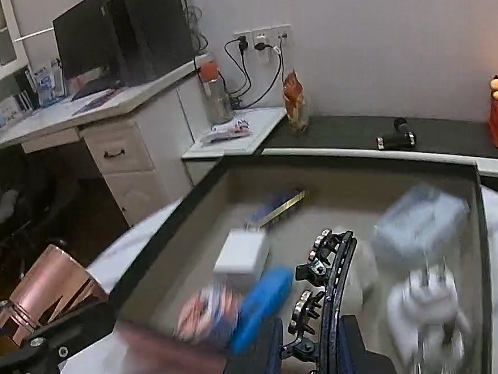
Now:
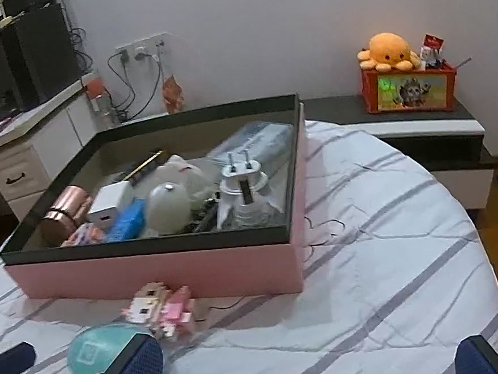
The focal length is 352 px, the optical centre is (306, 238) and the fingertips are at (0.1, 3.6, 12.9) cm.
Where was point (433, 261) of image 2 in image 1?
out of view
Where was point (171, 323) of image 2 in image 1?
out of view
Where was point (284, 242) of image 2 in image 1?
out of view
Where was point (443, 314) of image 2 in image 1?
out of view
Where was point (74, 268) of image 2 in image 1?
[205, 356]
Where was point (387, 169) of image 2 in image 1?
out of view
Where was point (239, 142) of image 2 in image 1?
[409, 214]
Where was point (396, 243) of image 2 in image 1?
out of view
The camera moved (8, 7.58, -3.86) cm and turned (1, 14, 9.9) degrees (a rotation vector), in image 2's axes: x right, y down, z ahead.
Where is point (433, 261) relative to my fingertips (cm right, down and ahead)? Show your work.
In image 1: out of view, so can't triangulate
Estimated depth: about 24.6 cm
Right of the camera: about 9.4 cm
Down from the camera: about 1.6 cm
From the fingertips = (right, down, depth) - fingertips = (9.4, 1.6, 24.6) - (0.1, 3.6, 12.9) = (9.3, -2.0, 11.7) cm
Between the fingers? no
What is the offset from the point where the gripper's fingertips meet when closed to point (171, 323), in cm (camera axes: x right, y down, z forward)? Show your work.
In image 1: out of view, so can't triangulate
Estimated depth: about 21.6 cm
Right of the camera: about -8.9 cm
Down from the camera: about 5.6 cm
From the fingertips = (right, down, depth) - fingertips = (-8.9, 5.6, 21.6) - (0.1, 3.6, 12.9) = (-9.0, 2.0, 8.7) cm
Between the fingers? no
